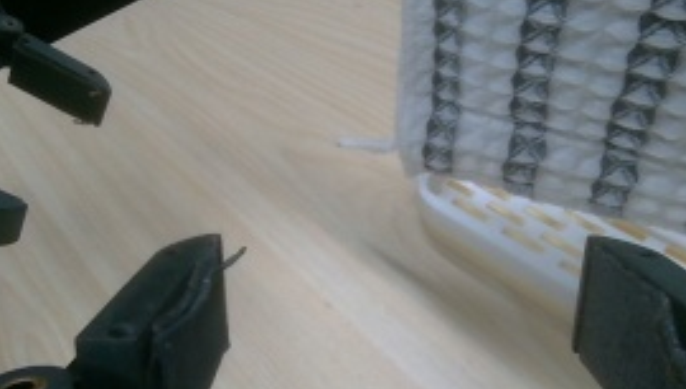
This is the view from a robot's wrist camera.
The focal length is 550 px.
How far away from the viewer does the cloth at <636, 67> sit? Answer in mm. 164 millimeters
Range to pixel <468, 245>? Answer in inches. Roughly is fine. 10 inches
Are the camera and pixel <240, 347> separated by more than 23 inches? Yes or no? no
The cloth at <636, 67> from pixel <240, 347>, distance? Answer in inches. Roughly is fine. 8 inches
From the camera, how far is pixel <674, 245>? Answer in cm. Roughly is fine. 25 centimeters
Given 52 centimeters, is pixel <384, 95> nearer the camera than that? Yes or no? yes
